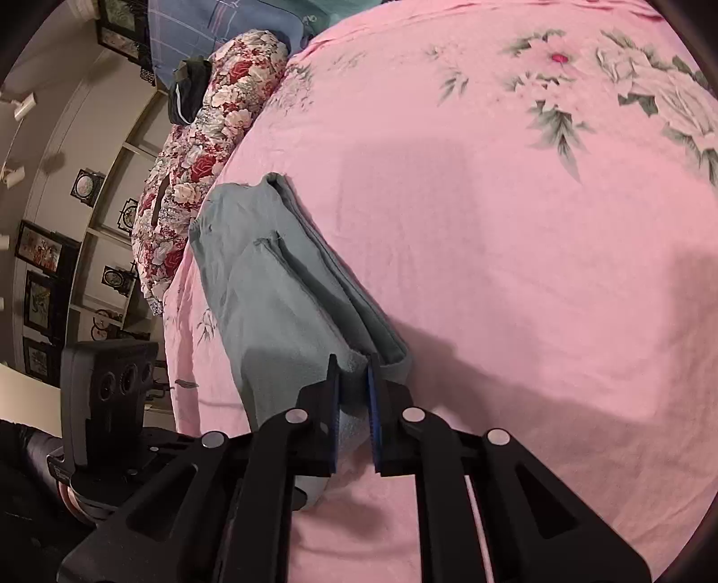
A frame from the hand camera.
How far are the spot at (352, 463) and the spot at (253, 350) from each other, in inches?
5 inches.
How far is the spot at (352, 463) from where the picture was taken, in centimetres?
14 centimetres.
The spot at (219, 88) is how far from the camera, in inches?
20 inches.
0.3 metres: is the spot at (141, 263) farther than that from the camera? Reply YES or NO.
YES.
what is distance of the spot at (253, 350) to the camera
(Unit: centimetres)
21 centimetres.
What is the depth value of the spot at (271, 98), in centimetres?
53 centimetres.
